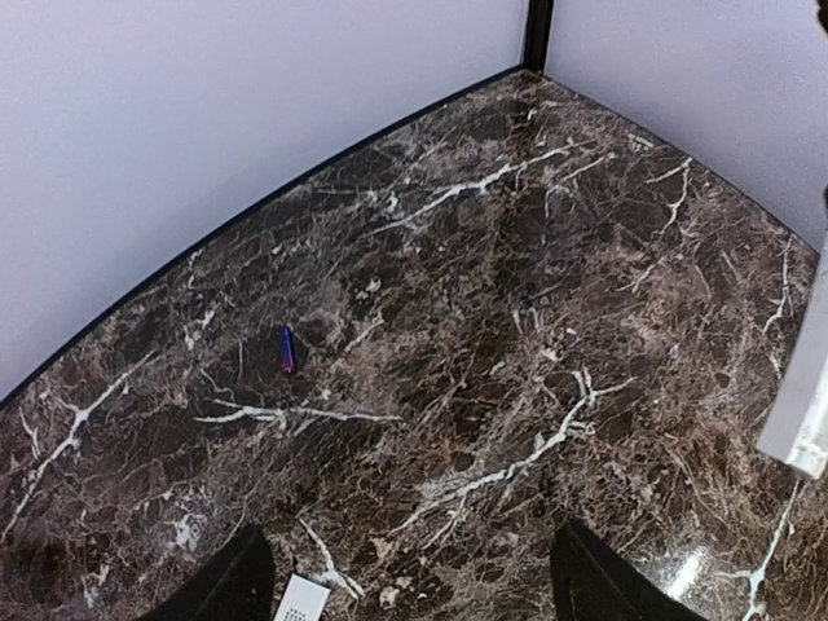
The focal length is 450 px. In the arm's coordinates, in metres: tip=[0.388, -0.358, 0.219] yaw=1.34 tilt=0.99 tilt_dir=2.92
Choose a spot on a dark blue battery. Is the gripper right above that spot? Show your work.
Dark blue battery: at (286, 339)
Going straight down, the gripper lands at: (418, 559)
Error right in the picture: about -0.106 m
Error up in the picture: about 0.171 m
Picture right, in the arm's axes = (cos(yaw), sin(yaw)) = (cos(1.34), sin(1.34)) = (0.229, 0.973)
Picture up, in the arm's axes = (-sin(yaw), cos(yaw)) = (-0.973, 0.229)
Move = error right * picture right + error up * picture up = -0.106 * (0.229, 0.973) + 0.171 * (-0.973, 0.229) = (-0.191, -0.064) m
Target = tip + move = (0.388, -0.358) + (-0.191, -0.064) = (0.197, -0.422) m
Distance to move = sqrt((-0.191)^2 + (-0.064)^2) = 0.201 m
Lined up (within 0.02 m)? 0.201 >= 0.02, so no
